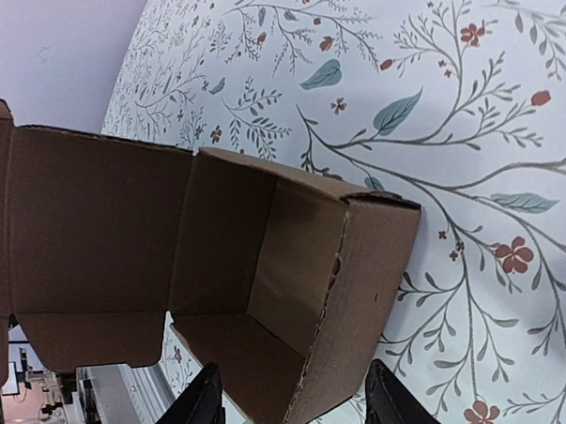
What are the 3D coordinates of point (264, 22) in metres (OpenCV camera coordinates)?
(-0.017, -0.163, 0.242)

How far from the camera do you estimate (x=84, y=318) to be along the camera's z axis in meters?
0.149

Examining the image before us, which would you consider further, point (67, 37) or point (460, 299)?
point (67, 37)

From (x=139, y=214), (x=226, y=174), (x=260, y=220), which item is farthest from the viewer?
(x=260, y=220)

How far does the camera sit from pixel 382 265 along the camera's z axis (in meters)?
0.120

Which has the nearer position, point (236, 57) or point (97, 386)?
point (236, 57)

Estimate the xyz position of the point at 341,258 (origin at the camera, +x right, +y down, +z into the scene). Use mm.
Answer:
(18, 14, 97)

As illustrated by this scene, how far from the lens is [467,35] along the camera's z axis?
0.404ft

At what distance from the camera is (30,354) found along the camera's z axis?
253.0 centimetres

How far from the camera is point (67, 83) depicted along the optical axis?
2.017 ft

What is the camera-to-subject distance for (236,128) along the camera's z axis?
25.4 centimetres

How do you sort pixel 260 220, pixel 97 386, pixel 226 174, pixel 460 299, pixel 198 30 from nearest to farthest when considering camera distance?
1. pixel 460 299
2. pixel 226 174
3. pixel 260 220
4. pixel 198 30
5. pixel 97 386

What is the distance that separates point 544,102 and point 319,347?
13.6 cm

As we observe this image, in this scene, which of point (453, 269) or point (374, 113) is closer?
point (453, 269)

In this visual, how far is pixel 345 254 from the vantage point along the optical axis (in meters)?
0.098

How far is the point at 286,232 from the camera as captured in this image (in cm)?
19.7

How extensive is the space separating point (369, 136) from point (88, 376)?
101.4 cm

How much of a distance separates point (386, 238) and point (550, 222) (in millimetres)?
71

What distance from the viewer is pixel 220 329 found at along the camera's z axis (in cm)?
18.8

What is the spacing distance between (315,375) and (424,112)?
12.8cm

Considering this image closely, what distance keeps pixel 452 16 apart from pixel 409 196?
0.099m

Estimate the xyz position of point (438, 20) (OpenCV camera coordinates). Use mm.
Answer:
(81, -101, 134)

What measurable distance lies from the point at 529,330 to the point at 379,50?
0.528ft
